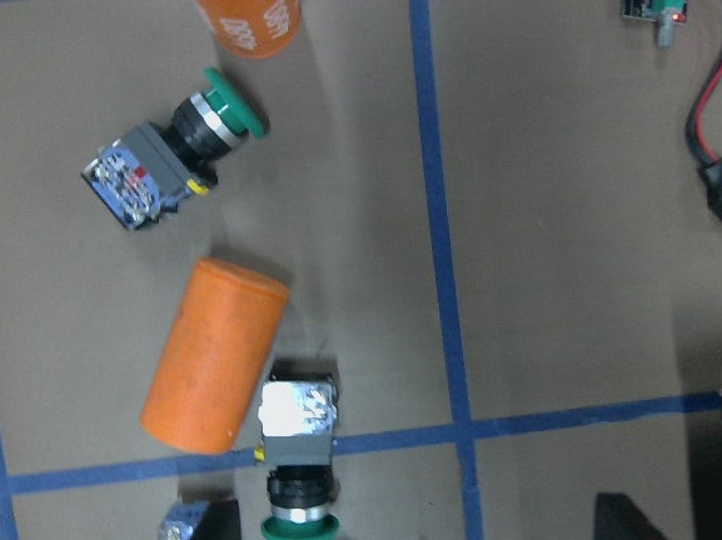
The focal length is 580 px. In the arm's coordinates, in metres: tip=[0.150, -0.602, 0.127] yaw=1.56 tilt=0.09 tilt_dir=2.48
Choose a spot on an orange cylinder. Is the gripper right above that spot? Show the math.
Orange cylinder: pixel (220, 338)
Spot straight below the gripper: (378, 400)
Offset right in the image: about -0.071 m
Offset up in the image: about 0.039 m
Image right, in the arm's axes = (cos(yaw), sin(yaw)) = (cos(1.56), sin(1.56)) = (0.011, 1.000)
Image up, in the arm's axes = (-sin(yaw), cos(yaw)) = (-1.000, 0.011)
Move = offset right * image right + offset up * image up = -0.071 * (0.011, 1.000) + 0.039 * (-1.000, 0.011) = (-0.040, -0.071) m
New position = tip + move = (0.150, -0.602) + (-0.040, -0.071) = (0.110, -0.673) m
Length of the move = sqrt((-0.040)^2 + (-0.071)^2) = 0.081 m
Lined up (within 0.02 m)? 0.081 >= 0.02, so no
